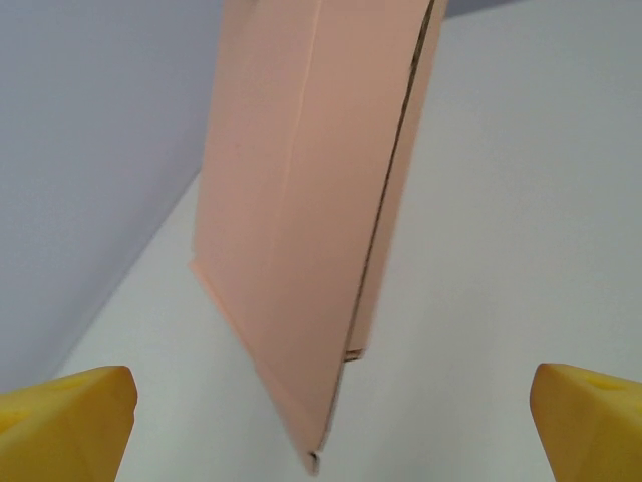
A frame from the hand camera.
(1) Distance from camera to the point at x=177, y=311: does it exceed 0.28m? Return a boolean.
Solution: True
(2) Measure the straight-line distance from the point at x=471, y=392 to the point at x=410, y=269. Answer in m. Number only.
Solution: 0.107
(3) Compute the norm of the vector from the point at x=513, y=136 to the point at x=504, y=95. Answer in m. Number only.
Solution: 0.064
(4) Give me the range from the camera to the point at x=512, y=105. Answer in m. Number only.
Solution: 0.384
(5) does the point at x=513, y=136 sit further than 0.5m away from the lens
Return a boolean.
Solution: False
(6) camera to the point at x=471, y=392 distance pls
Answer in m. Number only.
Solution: 0.248
